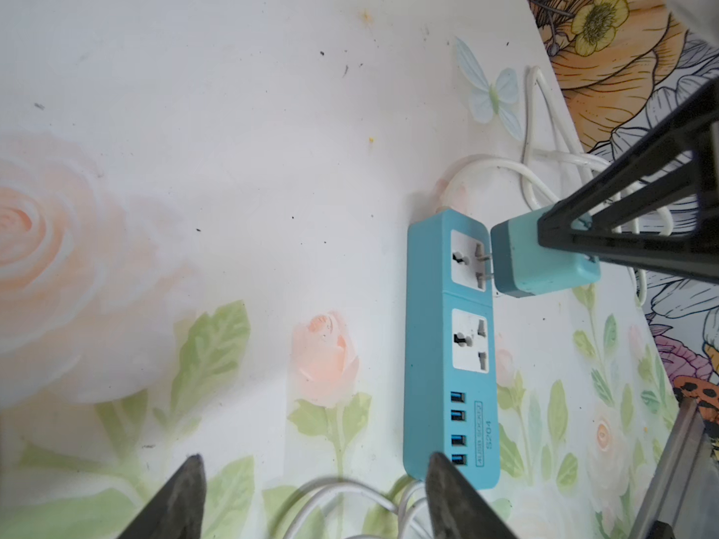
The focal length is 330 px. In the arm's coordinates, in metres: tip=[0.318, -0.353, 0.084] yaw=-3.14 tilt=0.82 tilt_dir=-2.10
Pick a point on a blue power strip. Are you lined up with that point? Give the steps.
Blue power strip: at (450, 396)
Going straight down, the gripper lands at: (244, 428)
Gap right in the picture ~ 0.115 m
Gap up in the picture ~ 0.012 m
Picture right, in the arm's axes = (cos(yaw), sin(yaw)) = (cos(-3.14), sin(-3.14)) = (-1.000, -0.002)
Picture up, in the arm's axes = (-sin(yaw), cos(yaw)) = (0.002, -1.000)
Move = gap right * picture right + gap up * picture up = 0.115 * (-1.000, -0.002) + 0.012 * (0.002, -1.000) = (-0.115, -0.012) m
Goal = tip + move = (0.318, -0.353) + (-0.115, -0.012) = (0.203, -0.365) m
Distance to move = sqrt((-0.115)**2 + (-0.012)**2) = 0.116 m
Lined up (within 0.02 m)? 0.116 >= 0.02, so no
